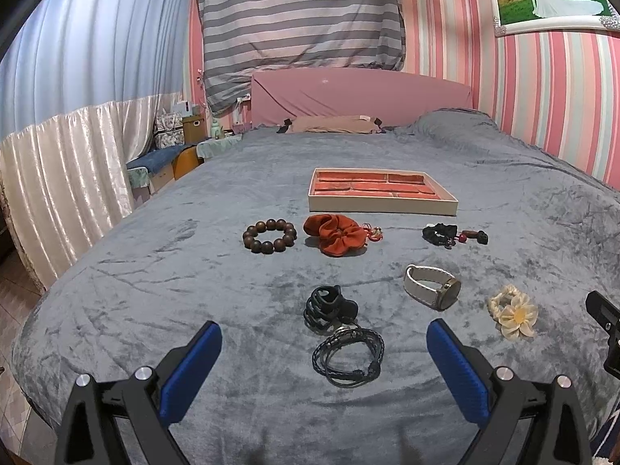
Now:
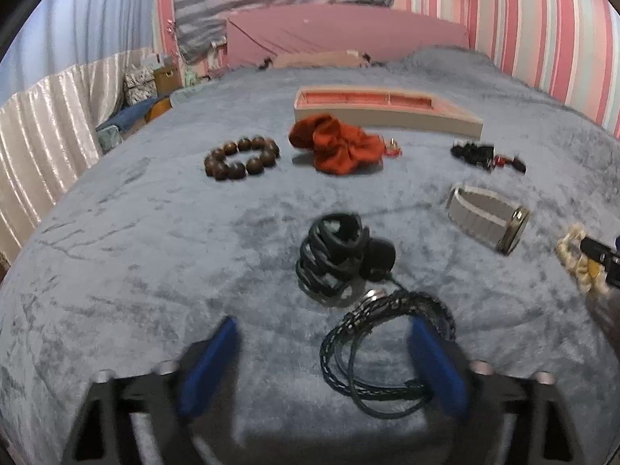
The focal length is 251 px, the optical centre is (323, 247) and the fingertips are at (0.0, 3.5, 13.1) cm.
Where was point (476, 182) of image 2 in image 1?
[433, 259]
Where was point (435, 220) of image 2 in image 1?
[392, 289]
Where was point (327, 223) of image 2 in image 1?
[320, 291]
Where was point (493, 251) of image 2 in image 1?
[431, 308]
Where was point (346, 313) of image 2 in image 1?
[327, 338]
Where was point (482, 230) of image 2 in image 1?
[422, 295]
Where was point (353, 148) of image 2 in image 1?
[345, 237]
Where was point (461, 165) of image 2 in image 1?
[427, 243]
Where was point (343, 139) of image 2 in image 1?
[340, 230]
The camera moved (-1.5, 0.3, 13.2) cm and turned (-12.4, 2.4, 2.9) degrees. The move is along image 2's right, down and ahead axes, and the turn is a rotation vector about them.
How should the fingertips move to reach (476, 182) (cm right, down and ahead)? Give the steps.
Same point in image 1: (433, 259)
Lens distortion: too large to triangulate
Estimated depth ≈ 23.8 cm
Right of the camera ≈ 17.3 cm
Down from the camera ≈ -7.3 cm
Offset = (right, down, depth) − fingertips = (17.3, -7.3, 23.8) − (0.0, 3.5, 13.1) = (17.3, -10.8, 10.7) cm
Between the fingers? no
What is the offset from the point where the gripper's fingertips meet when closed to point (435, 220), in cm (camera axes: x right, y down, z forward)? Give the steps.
Same point in image 1: (392, 289)
Lens distortion: too large to triangulate
Estimated depth ≈ 19.2 cm
Right of the camera ≈ 9.3 cm
Down from the camera ≈ -2.2 cm
Offset = (right, down, depth) − fingertips = (9.3, -2.2, 19.2) − (0.0, 3.5, 13.1) = (9.3, -5.7, 6.1) cm
Between the fingers? no
